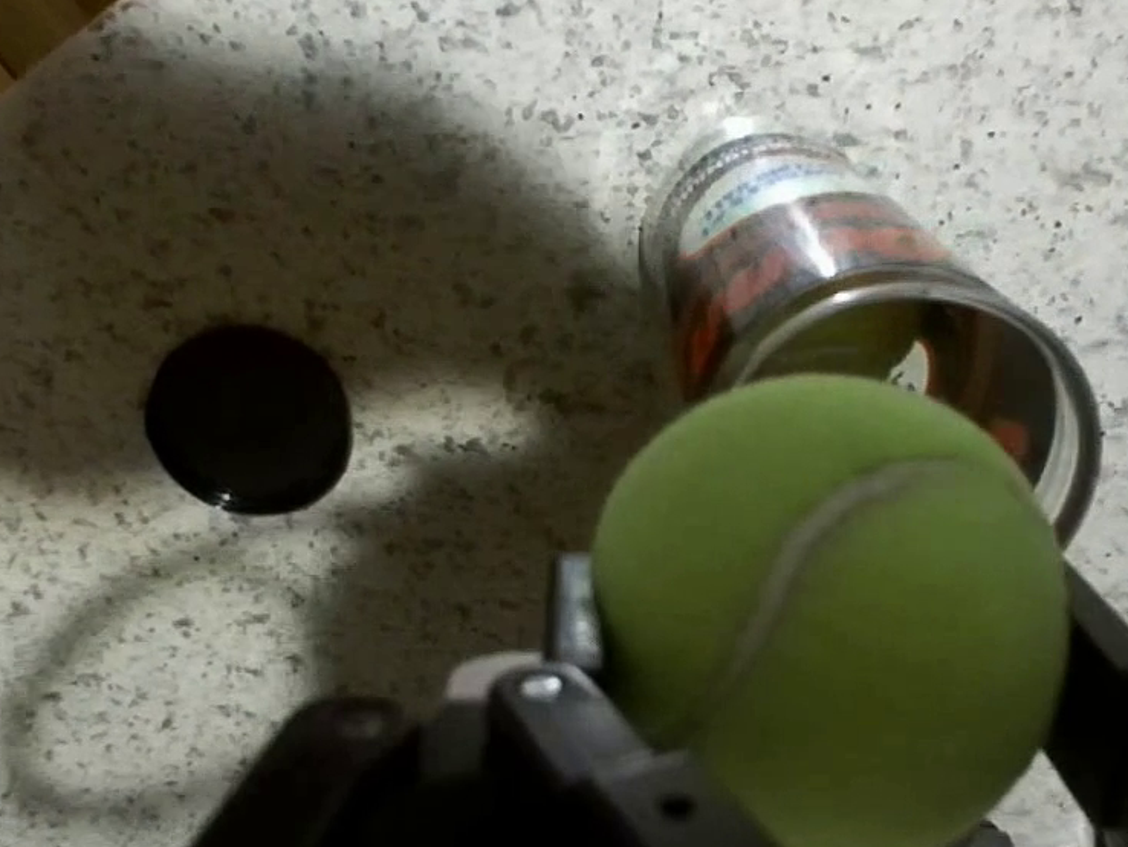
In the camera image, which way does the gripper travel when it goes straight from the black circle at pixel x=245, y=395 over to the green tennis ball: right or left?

right

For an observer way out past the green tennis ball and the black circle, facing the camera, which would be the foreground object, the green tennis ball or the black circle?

the black circle

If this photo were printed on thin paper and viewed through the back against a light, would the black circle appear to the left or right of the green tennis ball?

right

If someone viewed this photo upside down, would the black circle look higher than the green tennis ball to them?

no

